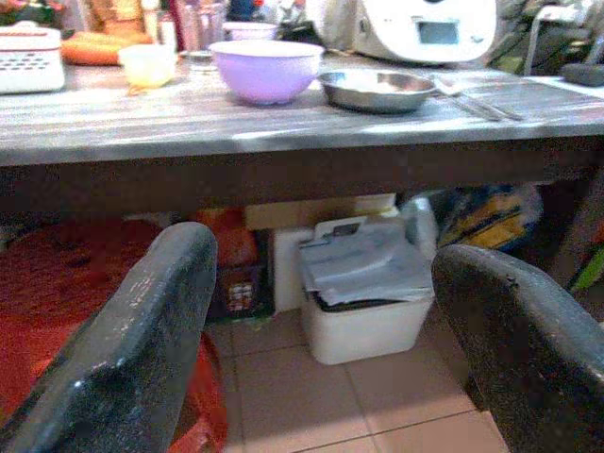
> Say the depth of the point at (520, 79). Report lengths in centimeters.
~73.5 cm.
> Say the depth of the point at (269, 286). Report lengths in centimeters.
~112.1 cm.
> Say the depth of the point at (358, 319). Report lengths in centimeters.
~92.0 cm.
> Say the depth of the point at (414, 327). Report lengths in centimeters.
~100.3 cm.
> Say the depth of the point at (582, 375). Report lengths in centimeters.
~5.6 cm.
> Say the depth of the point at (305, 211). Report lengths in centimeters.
~100.2 cm.
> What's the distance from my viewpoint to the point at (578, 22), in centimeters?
~86.1 cm.
